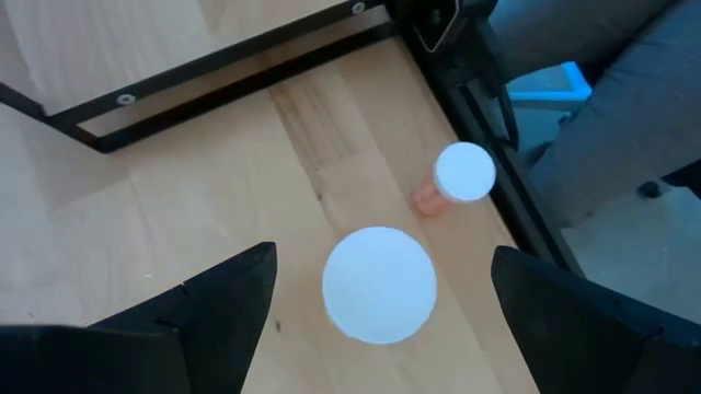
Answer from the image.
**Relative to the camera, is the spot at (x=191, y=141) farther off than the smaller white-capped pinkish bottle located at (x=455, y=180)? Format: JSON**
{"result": true}

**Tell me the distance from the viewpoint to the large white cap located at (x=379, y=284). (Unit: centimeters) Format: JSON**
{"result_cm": 13.7}

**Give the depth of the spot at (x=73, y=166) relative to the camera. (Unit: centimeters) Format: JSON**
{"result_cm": 20.5}

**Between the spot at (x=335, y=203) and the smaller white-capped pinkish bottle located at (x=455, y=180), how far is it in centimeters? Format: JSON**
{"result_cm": 8.1}

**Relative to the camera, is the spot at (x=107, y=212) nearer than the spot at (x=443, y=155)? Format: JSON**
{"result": false}

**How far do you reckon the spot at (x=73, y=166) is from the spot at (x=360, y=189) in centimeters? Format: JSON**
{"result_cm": 16.9}

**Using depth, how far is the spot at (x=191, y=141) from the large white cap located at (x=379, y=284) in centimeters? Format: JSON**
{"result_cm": 14.8}

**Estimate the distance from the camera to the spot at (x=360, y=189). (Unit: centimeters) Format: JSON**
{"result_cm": 21.3}

